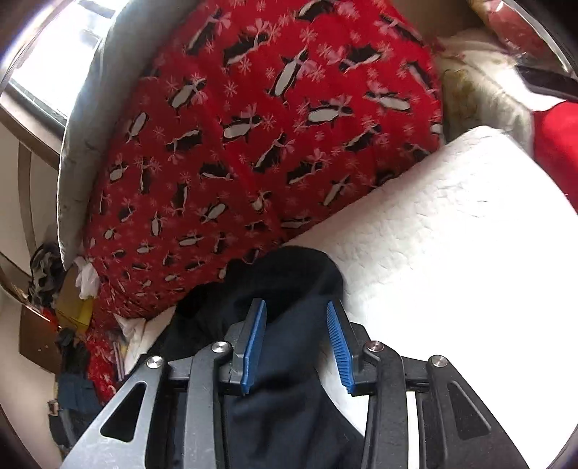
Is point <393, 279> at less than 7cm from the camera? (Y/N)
N
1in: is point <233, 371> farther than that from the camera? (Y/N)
Y
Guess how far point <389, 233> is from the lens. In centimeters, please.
18.8cm
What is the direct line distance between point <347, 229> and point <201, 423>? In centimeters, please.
21.4cm
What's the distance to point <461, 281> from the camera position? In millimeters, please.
128mm
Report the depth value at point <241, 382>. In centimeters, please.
6.2cm
